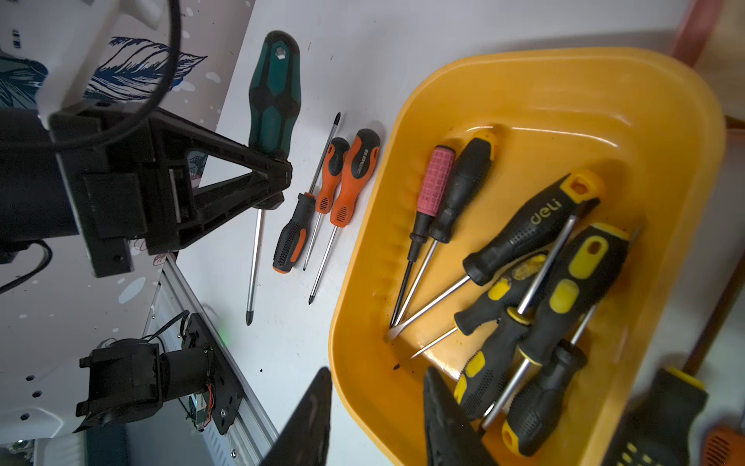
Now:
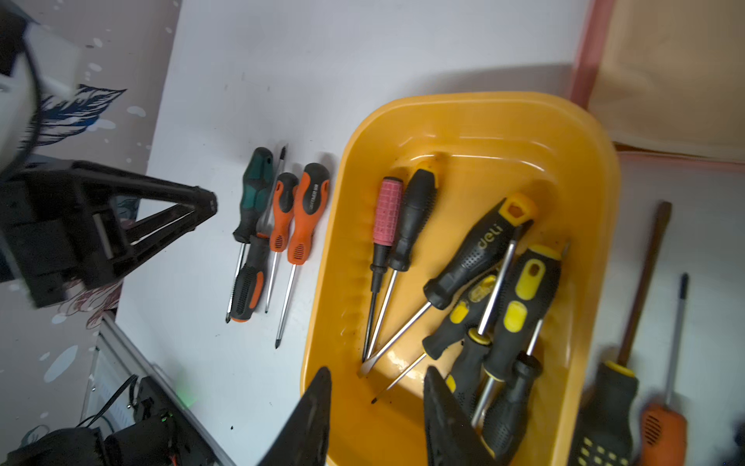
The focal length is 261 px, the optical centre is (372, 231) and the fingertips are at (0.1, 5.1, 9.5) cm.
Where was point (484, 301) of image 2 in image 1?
[529, 280]
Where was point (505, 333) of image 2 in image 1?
[549, 314]
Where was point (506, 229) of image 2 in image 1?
[565, 205]
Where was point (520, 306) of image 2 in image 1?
[572, 285]
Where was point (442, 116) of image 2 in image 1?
[509, 79]
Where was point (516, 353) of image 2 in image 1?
[558, 339]
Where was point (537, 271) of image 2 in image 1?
[598, 249]
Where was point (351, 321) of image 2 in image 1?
[384, 286]
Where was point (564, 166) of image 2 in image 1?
[647, 141]
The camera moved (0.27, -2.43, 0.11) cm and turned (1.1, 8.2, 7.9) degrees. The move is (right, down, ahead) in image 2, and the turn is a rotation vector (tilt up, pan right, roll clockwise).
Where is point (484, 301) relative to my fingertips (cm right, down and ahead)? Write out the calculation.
Same point in image 1: (529, 280)
Lens distortion: small
With the camera's turn undone = (529, 280) rotated by (-1.1, -8.2, -7.9) degrees = (487, 263)
Shift in y = 263 - 301 = -38 px
Pixels from centre = 263 - 231 = 32 px
Depth = (focal length * move down - pixels from centre * move ahead) / shift = (261 * (-2.43) - 32 * 0.11) / (-38) = (-634.23 - 3.52) / (-38) = -637.75 / (-38) = 16.8 cm
Right of the camera ~ 7.2 cm
Down from the camera ~ 4.2 cm
Offset = (right, down, depth) - fingertips = (7.2, 4.2, 16.8) - (0.1, 5.1, 9.5) = (7.1, -0.9, 7.3) cm
Between the fingers? no
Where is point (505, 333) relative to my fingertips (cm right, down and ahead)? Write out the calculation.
Same point in image 1: (549, 314)
Lens distortion: small
With the camera's turn undone = (549, 314) rotated by (-1.1, -8.2, -7.9) degrees = (509, 292)
Shift in y = 292 - 333 = -41 px
Pixels from centre = 292 - 231 = 61 px
Depth = (focal length * move down - pixels from centre * move ahead) / shift = (261 * (-2.43) - 61 * 0.11) / (-41) = (-634.23 - 6.71) / (-41) = -640.94 / (-41) = 15.6 cm
Right of the camera ~ 7.9 cm
Down from the camera ~ 5.7 cm
Offset = (right, down, depth) - fingertips = (7.9, 5.7, 15.6) - (0.1, 5.1, 9.5) = (7.8, 0.6, 6.1) cm
Between the fingers? no
